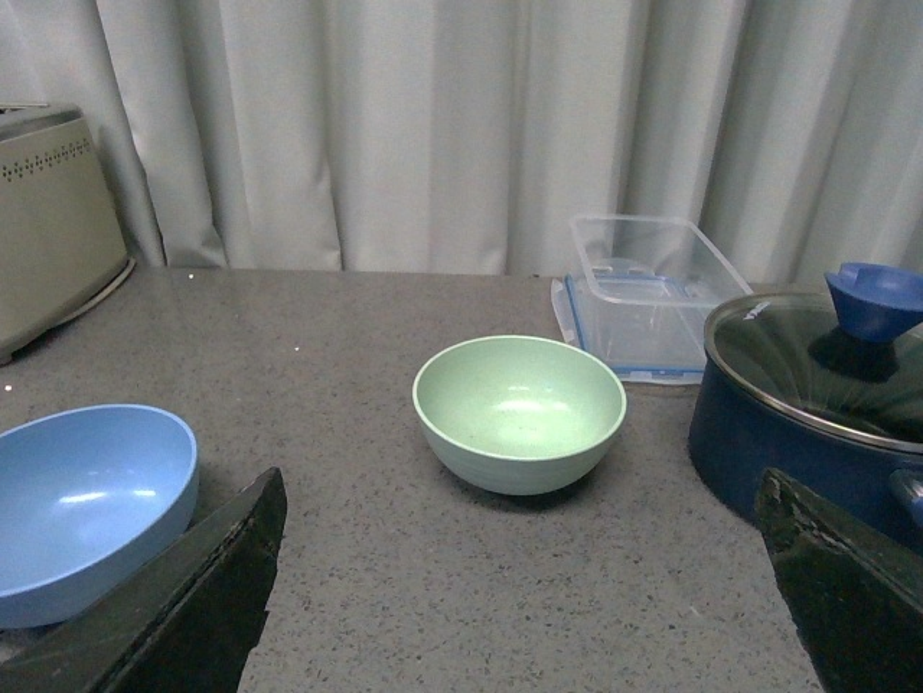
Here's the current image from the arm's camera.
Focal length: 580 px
How much farther forward along the gripper's pointing direction is the pale mint-green round plastic bowl @ x=521, y=412 than the fingertips? Give it in inches.
=> 10.9 inches.
Figure out whether the pale mint-green round plastic bowl @ x=521, y=412 lies left or right of the hand.
=> Right.
